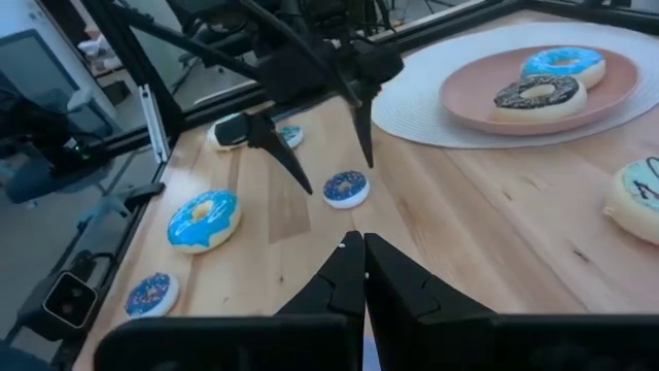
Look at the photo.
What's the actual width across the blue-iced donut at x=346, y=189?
4.8 centimeters
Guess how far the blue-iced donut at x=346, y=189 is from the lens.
34.8 centimeters
